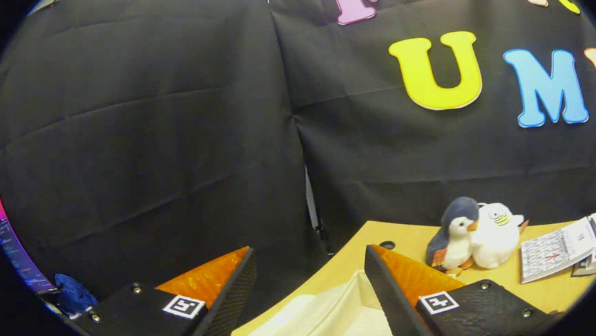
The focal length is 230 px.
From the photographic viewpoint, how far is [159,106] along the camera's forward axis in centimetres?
57.8

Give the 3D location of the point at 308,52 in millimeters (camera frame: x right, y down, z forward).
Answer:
(39, -571, 866)

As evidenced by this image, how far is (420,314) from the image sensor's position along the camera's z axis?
0.202 ft

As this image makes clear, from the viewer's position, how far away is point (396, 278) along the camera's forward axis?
0.312ft

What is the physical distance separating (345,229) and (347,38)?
977mm

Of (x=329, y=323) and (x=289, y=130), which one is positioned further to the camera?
(x=289, y=130)

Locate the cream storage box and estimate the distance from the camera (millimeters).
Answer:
(338, 330), 310 millimeters

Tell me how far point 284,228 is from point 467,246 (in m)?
0.723

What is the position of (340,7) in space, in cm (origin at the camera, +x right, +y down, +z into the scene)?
(17.0, -77.0, 71.2)

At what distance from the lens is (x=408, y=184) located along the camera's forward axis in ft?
2.552

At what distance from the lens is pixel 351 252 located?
2.283 feet

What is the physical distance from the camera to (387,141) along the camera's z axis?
0.791 m

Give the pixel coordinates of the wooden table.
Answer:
[541, 294]

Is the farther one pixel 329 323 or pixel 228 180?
pixel 228 180

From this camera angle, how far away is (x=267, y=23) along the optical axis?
0.839 meters

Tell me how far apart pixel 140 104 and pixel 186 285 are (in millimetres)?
669

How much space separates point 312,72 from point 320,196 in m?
0.650

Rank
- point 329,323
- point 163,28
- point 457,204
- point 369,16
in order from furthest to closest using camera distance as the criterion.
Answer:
point 369,16
point 163,28
point 457,204
point 329,323

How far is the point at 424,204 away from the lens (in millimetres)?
753
